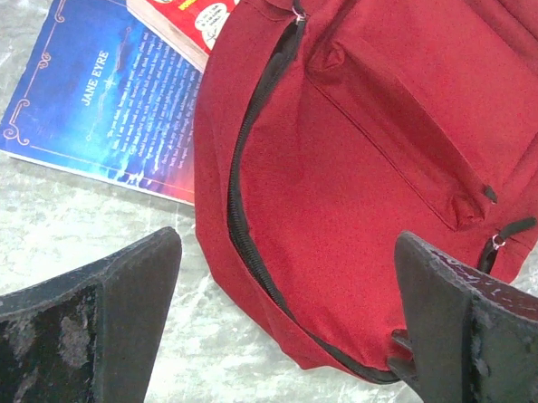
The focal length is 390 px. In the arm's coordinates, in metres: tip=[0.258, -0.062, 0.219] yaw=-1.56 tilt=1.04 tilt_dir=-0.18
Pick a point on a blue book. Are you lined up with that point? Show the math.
Blue book: at (100, 113)
Spot straight below the gripper: (244, 234)
Gap right in the picture ≈ -0.101 m
Gap up in the picture ≈ 0.092 m
Picture right, in the arm's axes = (cos(yaw), sin(yaw)) = (cos(-1.56), sin(-1.56)) = (0.011, -1.000)
Picture up, in the arm's axes = (-sin(yaw), cos(yaw)) = (1.000, 0.011)
Move = gap right × picture right + gap up × picture up = -0.101 × (0.011, -1.000) + 0.092 × (1.000, 0.011) = (0.091, 0.102) m
Goal = tip + move = (0.258, -0.062) + (0.091, 0.102) = (0.349, 0.040) m
Length of the move = √(0.091² + 0.102²) = 0.137 m
Lined up (within 0.02 m)? 0.137 ≥ 0.02, so no
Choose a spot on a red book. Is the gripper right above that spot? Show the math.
Red book: at (191, 4)
Spot straight below the gripper: (244, 234)
Gap right in the picture ≈ -0.038 m
Gap up in the picture ≈ 0.184 m
Picture right, in the arm's axes = (cos(yaw), sin(yaw)) = (cos(-1.56), sin(-1.56)) = (0.011, -1.000)
Picture up, in the arm's axes = (-sin(yaw), cos(yaw)) = (1.000, 0.011)
Move = gap right × picture right + gap up × picture up = -0.038 × (0.011, -1.000) + 0.184 × (1.000, 0.011) = (0.184, 0.040) m
Goal = tip + move = (0.258, -0.062) + (0.184, 0.040) = (0.442, -0.022) m
Length of the move = √(0.184² + 0.040²) = 0.188 m
Lined up (within 0.02 m)? 0.188 ≥ 0.02, so no
